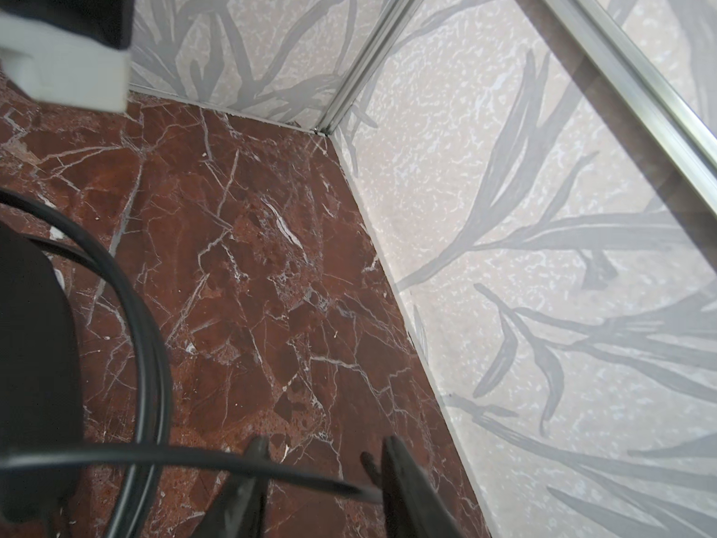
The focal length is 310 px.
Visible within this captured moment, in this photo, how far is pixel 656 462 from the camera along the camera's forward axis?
0.39 m

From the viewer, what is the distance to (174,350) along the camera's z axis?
316 mm

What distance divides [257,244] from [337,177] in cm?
26.1

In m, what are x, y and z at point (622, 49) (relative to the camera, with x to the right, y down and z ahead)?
(0.269, -0.212, 0.360)

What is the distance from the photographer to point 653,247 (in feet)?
1.26

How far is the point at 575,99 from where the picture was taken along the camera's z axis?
0.42 m

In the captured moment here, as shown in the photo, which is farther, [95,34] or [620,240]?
[620,240]

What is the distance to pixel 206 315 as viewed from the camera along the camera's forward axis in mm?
354

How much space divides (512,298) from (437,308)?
0.12 metres

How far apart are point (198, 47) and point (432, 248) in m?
0.51

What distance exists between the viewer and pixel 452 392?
21.94 inches

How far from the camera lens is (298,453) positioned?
1.161 ft

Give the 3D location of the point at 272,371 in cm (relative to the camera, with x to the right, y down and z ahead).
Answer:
(-10.9, 12.1, 37.6)

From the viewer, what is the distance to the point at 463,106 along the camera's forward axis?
20.47 inches

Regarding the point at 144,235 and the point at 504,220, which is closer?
the point at 144,235

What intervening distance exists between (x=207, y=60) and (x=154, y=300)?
0.42 meters

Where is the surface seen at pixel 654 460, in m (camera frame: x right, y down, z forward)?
(0.331, 0.203, 0.394)

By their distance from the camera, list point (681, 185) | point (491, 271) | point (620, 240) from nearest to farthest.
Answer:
point (681, 185) < point (620, 240) < point (491, 271)

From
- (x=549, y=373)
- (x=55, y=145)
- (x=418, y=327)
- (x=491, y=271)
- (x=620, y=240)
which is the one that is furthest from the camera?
(x=418, y=327)

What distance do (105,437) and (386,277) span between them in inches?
18.48

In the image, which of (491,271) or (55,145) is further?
(491,271)

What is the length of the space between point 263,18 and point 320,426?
58.9 cm

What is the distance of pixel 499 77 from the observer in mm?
480
